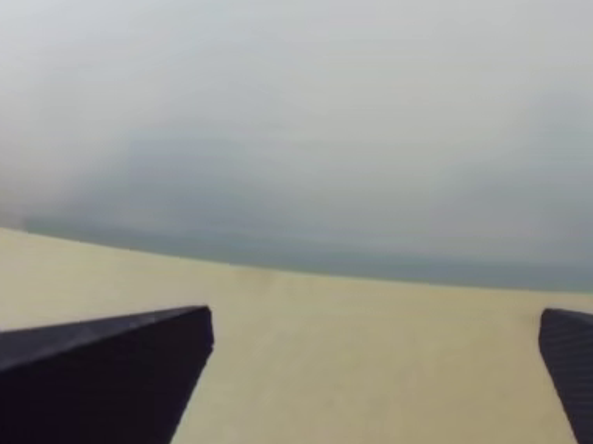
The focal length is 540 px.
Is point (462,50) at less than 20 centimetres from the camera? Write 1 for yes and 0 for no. 0
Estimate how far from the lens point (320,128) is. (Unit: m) 0.615 metres
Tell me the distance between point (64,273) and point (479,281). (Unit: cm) 55.7 centimetres
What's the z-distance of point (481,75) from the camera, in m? 0.501 metres
